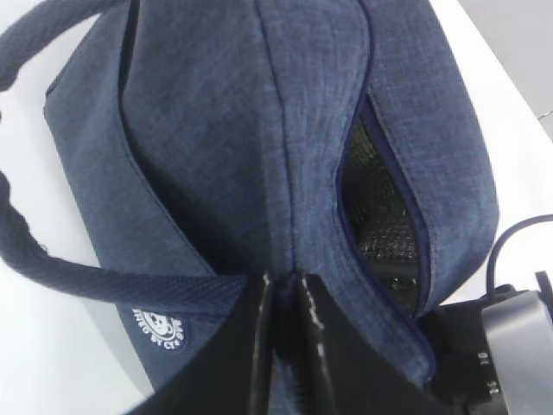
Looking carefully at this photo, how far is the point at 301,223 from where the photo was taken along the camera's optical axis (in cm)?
11.0

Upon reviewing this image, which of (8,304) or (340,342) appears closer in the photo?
(340,342)

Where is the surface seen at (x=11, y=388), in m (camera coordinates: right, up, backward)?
(-0.126, -0.093, -0.203)

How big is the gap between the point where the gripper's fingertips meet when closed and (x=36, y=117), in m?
0.20

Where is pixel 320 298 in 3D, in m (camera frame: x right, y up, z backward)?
(0.010, -0.024, -0.099)

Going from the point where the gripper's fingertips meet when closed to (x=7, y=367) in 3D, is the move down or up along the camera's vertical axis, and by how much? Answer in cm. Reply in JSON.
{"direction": "down", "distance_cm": 5.2}

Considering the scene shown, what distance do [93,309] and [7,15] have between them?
0.18 metres

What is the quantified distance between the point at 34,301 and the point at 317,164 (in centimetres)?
18.1

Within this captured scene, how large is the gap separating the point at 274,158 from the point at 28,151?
188mm

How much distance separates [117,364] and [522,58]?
688 mm

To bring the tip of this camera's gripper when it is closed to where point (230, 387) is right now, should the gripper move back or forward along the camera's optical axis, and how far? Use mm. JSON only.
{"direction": "back", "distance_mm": 52}

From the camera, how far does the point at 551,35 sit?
0.62m

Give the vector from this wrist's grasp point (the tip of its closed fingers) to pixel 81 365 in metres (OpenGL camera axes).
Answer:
(-0.102, -0.057, -0.100)

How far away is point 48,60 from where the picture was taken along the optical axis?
0.881 ft

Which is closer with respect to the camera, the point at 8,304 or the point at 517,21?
the point at 8,304

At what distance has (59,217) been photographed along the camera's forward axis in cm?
23.4

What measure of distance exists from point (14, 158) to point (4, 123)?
0.072 ft

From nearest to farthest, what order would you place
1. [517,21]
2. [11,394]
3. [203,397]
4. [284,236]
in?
[203,397] < [284,236] < [11,394] < [517,21]

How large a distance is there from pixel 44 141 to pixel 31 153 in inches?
0.43

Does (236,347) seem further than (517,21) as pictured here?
No

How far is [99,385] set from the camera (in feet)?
0.72

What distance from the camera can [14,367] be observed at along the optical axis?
0.21 m

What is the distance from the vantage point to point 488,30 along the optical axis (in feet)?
2.08

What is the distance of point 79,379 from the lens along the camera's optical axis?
0.22 m

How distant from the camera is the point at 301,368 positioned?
99 mm

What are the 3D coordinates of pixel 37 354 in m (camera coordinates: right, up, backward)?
(-0.119, -0.080, -0.213)

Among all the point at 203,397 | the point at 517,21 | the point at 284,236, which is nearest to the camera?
the point at 203,397
